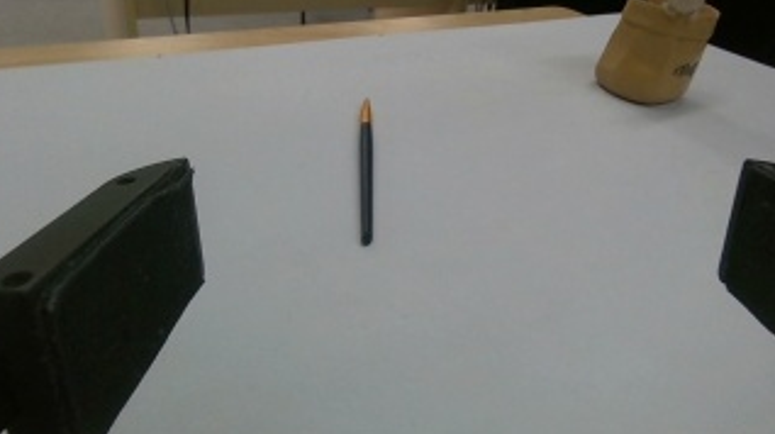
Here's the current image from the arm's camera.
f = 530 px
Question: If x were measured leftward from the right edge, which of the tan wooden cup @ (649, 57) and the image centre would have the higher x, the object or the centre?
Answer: the centre

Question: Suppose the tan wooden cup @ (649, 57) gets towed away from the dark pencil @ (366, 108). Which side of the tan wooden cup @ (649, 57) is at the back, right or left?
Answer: left

